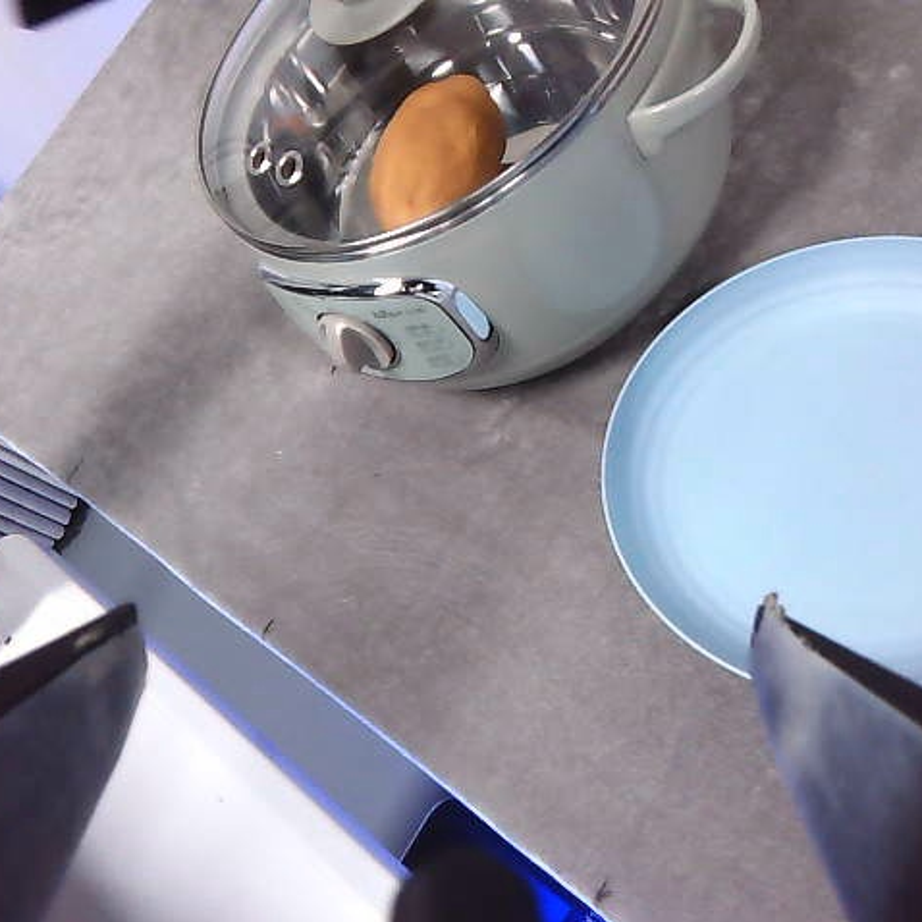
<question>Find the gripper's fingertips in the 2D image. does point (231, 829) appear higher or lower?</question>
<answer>lower</answer>
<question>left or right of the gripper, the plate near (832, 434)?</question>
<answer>right</answer>
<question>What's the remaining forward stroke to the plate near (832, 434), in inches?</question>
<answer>9.3 in</answer>
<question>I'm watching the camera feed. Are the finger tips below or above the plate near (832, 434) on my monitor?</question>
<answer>below</answer>
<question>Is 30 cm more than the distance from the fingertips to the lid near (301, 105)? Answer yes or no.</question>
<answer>no</answer>
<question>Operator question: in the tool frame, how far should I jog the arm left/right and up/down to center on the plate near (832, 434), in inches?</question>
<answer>right: 6.4 in and down: 2.1 in</answer>
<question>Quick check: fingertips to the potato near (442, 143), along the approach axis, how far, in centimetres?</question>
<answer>32.9 cm</answer>
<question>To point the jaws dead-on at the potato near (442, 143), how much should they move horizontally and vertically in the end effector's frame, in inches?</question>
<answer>left: 0.1 in and up: 2.5 in</answer>
